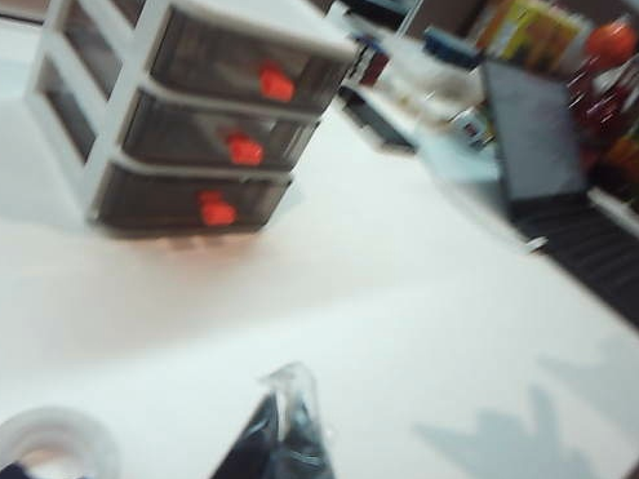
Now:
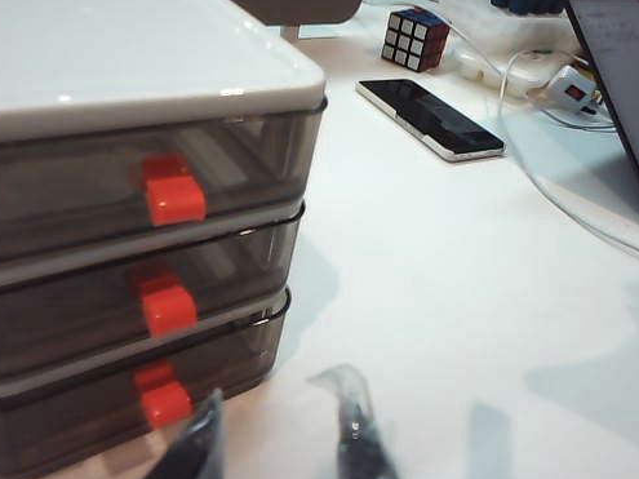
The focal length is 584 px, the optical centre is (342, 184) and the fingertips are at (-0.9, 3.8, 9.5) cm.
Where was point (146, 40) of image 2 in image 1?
out of view
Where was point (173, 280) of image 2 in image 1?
[249, 137]
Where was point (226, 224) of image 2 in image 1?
[284, 114]
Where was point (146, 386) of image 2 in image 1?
[207, 201]
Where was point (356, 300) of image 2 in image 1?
[315, 207]
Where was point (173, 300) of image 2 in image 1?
[249, 147]
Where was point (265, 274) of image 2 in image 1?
[287, 156]
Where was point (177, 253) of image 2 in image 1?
[252, 123]
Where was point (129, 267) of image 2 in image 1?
[223, 123]
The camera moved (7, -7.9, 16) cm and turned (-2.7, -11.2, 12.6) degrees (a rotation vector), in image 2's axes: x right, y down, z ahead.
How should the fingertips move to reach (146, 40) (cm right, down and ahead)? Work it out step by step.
In image 1: out of view, so can't triangulate
Depth by eye ≈ 22.4 cm
Right of the camera = (x - centre x) · depth / focal length = (146 - 342) · 22.4 / 584 = -7.5 cm
Down from the camera = (y - centre y) · depth / focal length = (40 - 184) · 22.4 / 584 = -5.5 cm
Offset = (right, down, depth) - fingertips = (-7.5, -5.5, 22.4) - (-0.9, 3.8, 9.5) = (-6.6, -9.3, 12.9) cm
Between the fingers? no
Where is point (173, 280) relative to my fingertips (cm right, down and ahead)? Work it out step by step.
In image 1: (249, 137)
Lens distortion: small
With the camera's turn undone = (249, 137) rotated by (2.7, 11.2, -12.6) degrees = (352, 119)
Parallax in x = 352 - 173 = 179 px
Pixels from centre = 352 - 342 = 10 px
Depth = (focal length · move right - pixels from centre · move ahead) / parallax = (584 · 7 - 10 · 16) / 179 = (4088 - 160) / 179 = 3928 / 179 = 21.9 cm
Right of the camera = (x - centre x) · depth / focal length = (173 - 342) · 21.9 / 584 = -6.3 cm
Down from the camera = (y - centre y) · depth / focal length = (280 - 184) · 21.9 / 584 = 3.6 cm
Offset = (right, down, depth) - fingertips = (-6.3, 3.6, 21.9) - (-0.9, 3.8, 9.5) = (-5.4, -0.2, 12.4) cm
Between the fingers? no
